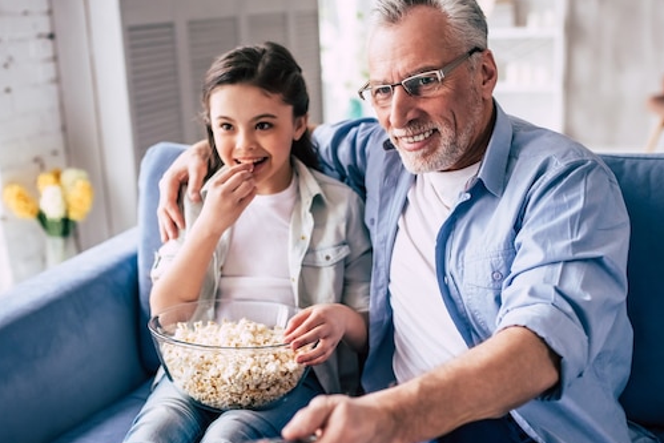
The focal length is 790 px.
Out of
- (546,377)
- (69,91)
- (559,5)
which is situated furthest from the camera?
(559,5)

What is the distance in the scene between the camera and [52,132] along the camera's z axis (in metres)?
2.54

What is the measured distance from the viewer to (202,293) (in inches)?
64.8

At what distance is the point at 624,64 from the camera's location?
6.00 m

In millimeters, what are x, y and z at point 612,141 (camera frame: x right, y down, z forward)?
(2137, -607, 6129)

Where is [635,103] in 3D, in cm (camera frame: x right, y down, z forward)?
(227, -89, 604)

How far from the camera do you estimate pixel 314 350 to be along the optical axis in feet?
4.53

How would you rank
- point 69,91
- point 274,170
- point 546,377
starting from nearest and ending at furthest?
1. point 546,377
2. point 274,170
3. point 69,91

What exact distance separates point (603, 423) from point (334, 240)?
0.62 m

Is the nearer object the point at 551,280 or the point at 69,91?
the point at 551,280

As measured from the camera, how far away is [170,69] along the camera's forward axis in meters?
2.82

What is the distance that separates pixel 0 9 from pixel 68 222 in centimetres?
65

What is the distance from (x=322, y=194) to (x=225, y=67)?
13.0 inches

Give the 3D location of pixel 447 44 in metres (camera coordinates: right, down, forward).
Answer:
(0.20, -0.31, 1.39)

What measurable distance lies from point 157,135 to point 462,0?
1.61 metres

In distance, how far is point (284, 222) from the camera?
168cm

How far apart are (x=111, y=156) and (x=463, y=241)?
156 cm

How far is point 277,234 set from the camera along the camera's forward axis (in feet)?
5.50

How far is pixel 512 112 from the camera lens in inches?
246

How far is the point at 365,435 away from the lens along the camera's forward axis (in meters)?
0.86

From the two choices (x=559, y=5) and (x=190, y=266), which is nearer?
(x=190, y=266)

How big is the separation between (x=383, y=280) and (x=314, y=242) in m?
0.17

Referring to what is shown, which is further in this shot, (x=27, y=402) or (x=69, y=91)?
(x=69, y=91)
